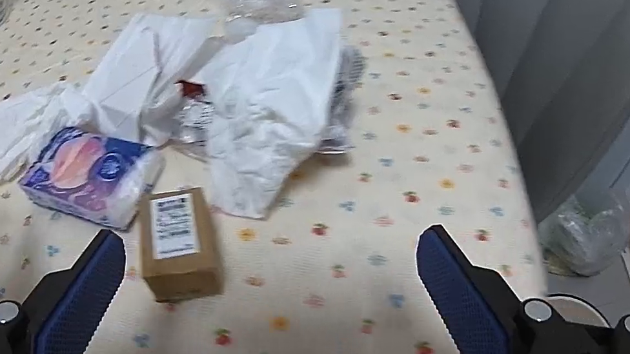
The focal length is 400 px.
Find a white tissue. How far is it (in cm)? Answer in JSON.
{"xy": [270, 83], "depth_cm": 19.6}
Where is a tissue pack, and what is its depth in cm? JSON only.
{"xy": [91, 177], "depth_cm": 20.1}
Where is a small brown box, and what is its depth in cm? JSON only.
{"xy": [181, 267], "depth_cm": 15.3}
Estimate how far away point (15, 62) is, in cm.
33.0
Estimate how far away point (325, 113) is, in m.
0.181
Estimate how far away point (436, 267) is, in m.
0.095
